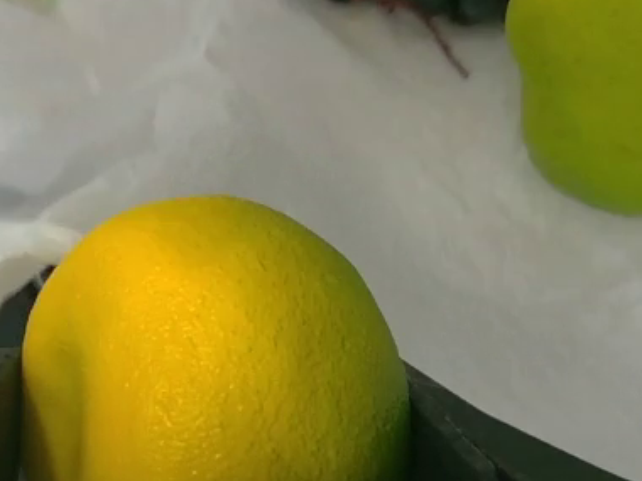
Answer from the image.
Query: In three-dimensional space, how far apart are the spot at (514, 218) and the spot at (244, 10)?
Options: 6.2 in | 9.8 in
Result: 6.2 in
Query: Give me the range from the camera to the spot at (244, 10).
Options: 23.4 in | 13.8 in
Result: 13.8 in
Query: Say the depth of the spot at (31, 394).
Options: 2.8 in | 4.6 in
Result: 4.6 in
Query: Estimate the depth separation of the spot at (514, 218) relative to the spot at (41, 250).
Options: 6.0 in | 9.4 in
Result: 6.0 in
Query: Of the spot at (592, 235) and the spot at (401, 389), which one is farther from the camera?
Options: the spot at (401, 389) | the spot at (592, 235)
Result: the spot at (592, 235)
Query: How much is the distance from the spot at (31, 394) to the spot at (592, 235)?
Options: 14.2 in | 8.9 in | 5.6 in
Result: 8.9 in
